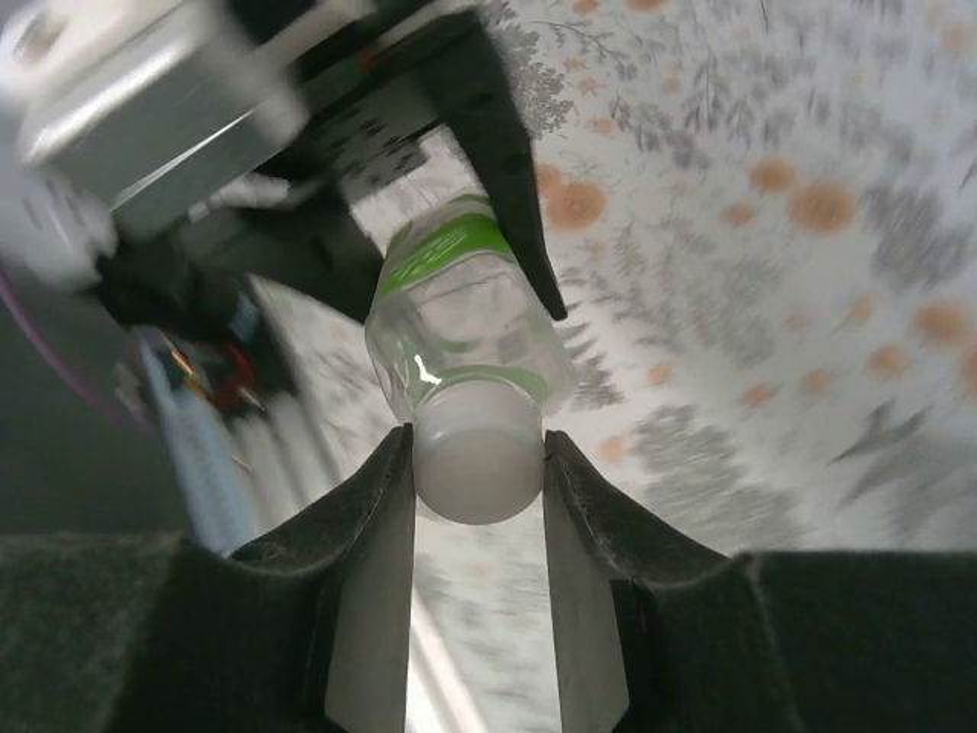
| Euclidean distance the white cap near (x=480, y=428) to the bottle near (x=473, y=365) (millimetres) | 29 |
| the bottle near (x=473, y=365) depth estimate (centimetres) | 16.1 |
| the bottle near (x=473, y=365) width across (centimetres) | 5.4 |
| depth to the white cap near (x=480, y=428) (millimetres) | 135 |
